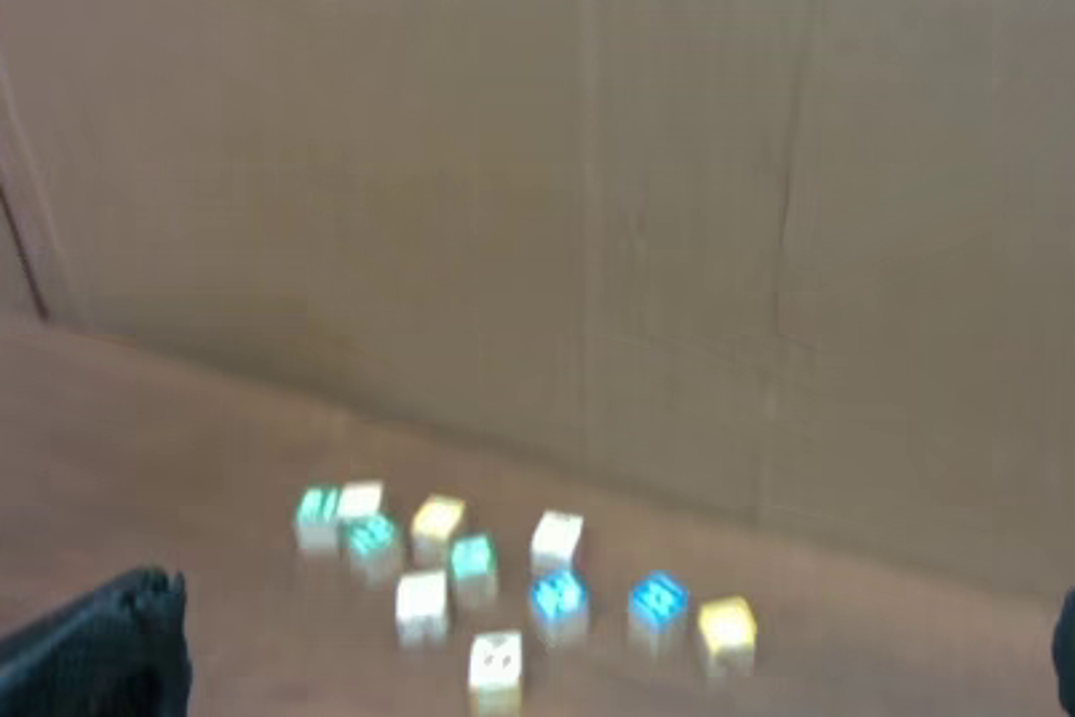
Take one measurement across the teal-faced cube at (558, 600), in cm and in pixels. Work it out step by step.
True size ≈ 5.0 cm
Endpoints: (558, 571), (558, 646)
Apparent size = 646 − 571 = 75 px
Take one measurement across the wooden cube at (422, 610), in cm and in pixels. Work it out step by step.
True size ≈ 4.5 cm
Endpoints: (422, 573), (422, 643)
Apparent size = 643 − 573 = 70 px
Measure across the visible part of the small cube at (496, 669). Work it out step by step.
True size ≈ 4.9 cm
Endpoints: (496, 632), (496, 715)
Apparent size = 715 − 632 = 83 px
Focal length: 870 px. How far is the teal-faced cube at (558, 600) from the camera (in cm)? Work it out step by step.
Distance = focal length × true size ÷ apparent size = 870 × 5.0 ÷ 75 = 58.0 cm
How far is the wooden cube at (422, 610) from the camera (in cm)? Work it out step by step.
Distance = focal length × true size ÷ apparent size = 870 × 4.5 ÷ 70 = 55.9 cm
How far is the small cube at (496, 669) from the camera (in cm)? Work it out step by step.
Distance = focal length × true size ÷ apparent size = 870 × 4.9 ÷ 83 = 51.4 cm
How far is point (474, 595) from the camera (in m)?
0.61
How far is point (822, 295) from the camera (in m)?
0.57
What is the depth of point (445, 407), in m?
0.78
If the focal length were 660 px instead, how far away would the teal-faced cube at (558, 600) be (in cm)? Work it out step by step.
Distance = focal length × true size ÷ apparent size = 660 × 5.0 ÷ 75 = 44.0 cm
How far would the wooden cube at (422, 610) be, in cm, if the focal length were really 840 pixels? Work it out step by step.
Distance = focal length × true size ÷ apparent size = 840 × 4.5 ÷ 70 = 54.0 cm
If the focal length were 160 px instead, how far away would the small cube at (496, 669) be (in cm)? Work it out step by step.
Distance = focal length × true size ÷ apparent size = 160 × 4.9 ÷ 83 = 9.4 cm
